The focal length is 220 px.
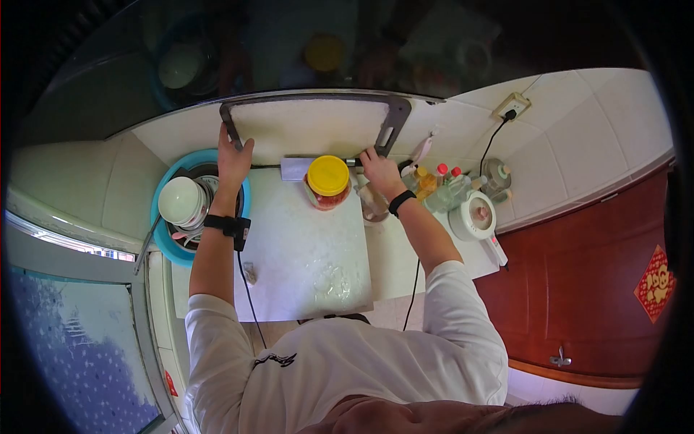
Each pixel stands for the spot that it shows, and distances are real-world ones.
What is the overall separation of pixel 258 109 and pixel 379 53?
0.341 meters

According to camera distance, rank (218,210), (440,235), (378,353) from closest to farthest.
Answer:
(378,353) → (218,210) → (440,235)

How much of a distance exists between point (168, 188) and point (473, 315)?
673mm

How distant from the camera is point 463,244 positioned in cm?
78.5

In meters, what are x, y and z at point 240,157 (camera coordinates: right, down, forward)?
(-0.197, -0.121, 0.381)

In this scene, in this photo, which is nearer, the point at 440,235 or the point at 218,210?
the point at 218,210

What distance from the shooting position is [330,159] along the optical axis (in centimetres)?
47.1

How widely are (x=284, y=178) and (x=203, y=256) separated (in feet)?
1.164

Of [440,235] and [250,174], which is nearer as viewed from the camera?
[440,235]

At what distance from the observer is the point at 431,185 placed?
27.23 inches

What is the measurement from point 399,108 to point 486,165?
1.655 ft

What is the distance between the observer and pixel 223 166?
37.2 centimetres

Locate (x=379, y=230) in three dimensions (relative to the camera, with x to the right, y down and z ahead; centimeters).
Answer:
(11.6, 2.9, 71.1)

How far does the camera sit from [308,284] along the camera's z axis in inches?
22.20

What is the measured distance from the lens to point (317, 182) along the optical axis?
0.481m

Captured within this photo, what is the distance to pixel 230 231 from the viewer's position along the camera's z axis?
1.202ft

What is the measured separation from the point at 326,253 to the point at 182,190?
1.348ft

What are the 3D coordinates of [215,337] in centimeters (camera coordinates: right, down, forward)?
(-17.3, 15.8, 23.3)

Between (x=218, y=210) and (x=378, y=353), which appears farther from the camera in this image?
(x=218, y=210)

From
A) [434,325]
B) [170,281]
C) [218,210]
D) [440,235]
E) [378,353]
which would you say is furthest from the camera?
[170,281]

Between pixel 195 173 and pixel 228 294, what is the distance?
0.407 metres

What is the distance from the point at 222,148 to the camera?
38.3 centimetres

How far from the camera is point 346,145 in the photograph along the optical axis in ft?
1.827
